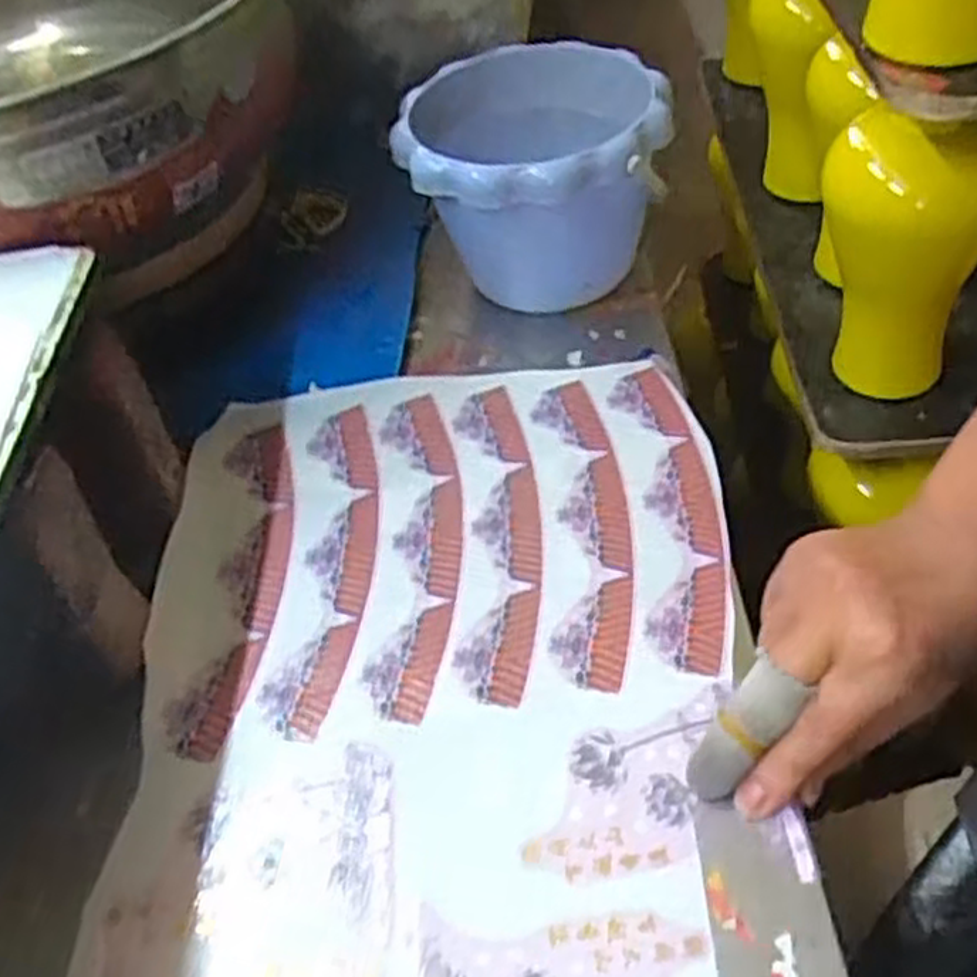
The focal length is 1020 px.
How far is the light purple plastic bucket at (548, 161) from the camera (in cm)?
62.0
